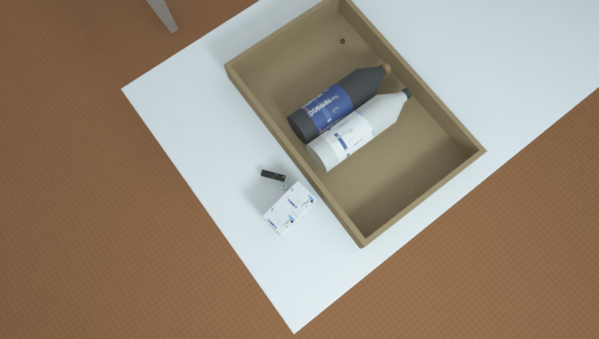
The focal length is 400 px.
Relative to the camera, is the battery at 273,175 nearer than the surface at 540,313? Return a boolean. true
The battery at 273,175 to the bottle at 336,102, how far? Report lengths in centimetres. 25.2 centimeters
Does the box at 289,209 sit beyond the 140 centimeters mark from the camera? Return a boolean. false
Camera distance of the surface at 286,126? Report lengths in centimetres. 110.6 centimeters
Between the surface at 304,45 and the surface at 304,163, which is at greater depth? the surface at 304,45
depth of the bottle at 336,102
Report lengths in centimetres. 103.2 centimeters
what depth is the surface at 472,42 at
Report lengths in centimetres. 117.8 centimeters
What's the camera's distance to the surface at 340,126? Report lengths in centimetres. 102.1 centimeters
